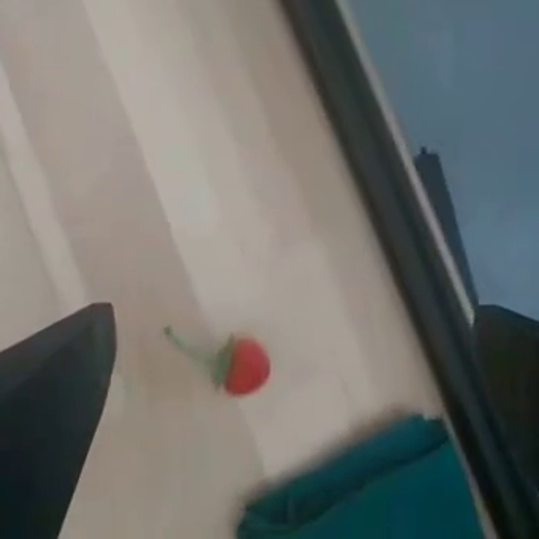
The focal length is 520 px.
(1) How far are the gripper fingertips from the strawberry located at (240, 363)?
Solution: 13.4 cm.
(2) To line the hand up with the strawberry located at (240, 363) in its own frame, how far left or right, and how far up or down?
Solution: 0.9 cm to the left, then 7.7 cm down.
